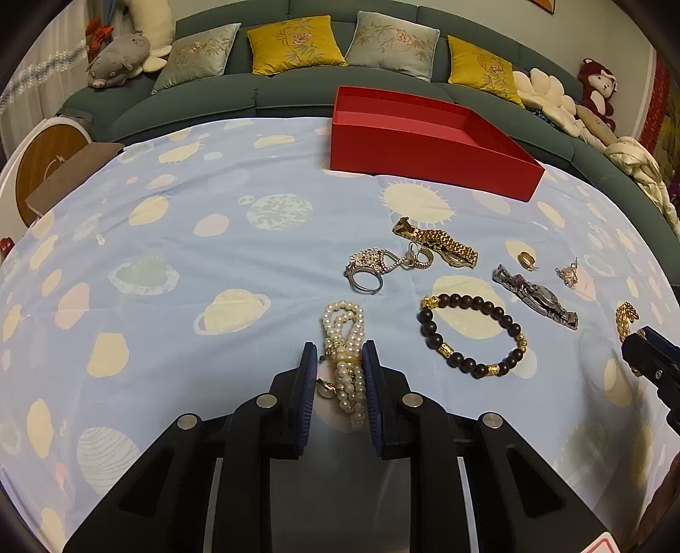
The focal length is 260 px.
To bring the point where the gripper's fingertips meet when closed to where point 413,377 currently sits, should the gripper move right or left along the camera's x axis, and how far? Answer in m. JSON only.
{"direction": "right", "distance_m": 0.036}

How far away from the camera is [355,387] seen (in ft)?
0.372

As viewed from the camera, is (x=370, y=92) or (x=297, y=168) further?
(x=370, y=92)

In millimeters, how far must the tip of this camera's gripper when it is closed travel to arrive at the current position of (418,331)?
44

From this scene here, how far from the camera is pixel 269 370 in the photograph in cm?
12.0

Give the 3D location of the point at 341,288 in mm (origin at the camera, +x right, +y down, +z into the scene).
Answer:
(0, 1, 155)

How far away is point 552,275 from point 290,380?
8.76 inches

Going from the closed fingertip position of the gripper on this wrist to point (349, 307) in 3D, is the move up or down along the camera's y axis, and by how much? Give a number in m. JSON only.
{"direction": "up", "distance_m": 0.023}

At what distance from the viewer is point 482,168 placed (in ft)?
0.728

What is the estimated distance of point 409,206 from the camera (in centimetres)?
20.9

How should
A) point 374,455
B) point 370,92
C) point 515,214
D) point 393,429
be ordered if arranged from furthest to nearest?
point 370,92 > point 515,214 > point 374,455 > point 393,429

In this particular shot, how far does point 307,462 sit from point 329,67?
122.6 cm

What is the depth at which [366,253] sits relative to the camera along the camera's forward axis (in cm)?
17.2

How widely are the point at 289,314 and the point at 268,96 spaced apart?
0.873 metres

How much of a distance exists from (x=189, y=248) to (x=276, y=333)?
0.099 metres

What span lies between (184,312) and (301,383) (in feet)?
0.302

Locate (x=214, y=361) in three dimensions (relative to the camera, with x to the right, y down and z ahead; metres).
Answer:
(-0.065, 0.039, 0.120)

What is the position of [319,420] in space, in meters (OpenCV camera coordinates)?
(-0.010, 0.060, 0.108)

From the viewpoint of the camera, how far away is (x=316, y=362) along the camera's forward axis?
11.6 cm

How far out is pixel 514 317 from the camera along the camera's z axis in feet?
0.483

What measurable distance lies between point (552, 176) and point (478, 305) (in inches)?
16.18

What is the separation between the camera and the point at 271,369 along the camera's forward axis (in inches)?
4.75

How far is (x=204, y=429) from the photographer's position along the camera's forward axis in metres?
0.065

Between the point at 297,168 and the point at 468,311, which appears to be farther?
the point at 297,168

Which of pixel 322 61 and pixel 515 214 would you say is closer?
pixel 515 214

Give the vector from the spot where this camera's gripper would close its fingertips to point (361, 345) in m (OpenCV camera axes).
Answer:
(0.010, -0.005, 0.000)

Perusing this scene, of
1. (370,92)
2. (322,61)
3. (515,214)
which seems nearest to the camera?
(515,214)
